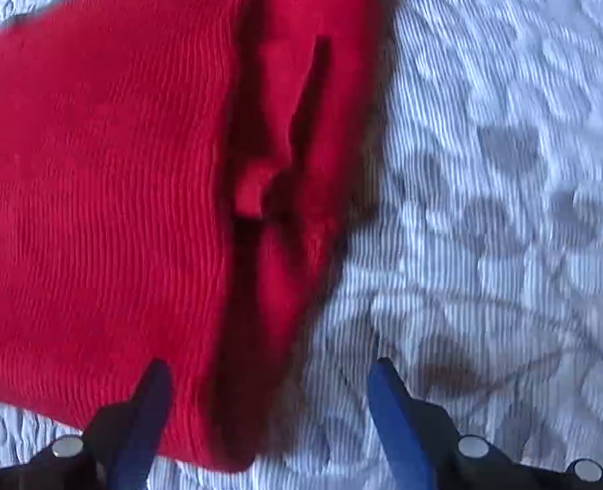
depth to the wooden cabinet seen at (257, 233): wooden cabinet not found
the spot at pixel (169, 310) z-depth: 15 cm
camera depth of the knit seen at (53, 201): 16 cm
